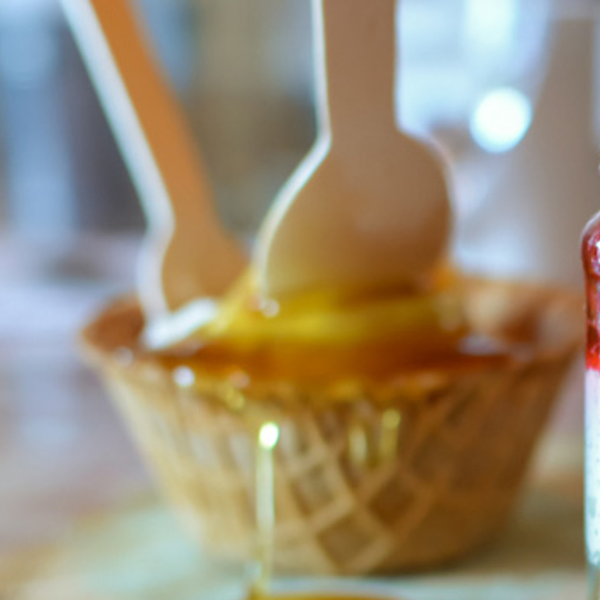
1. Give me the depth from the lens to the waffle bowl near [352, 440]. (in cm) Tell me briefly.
About 42.7 cm.
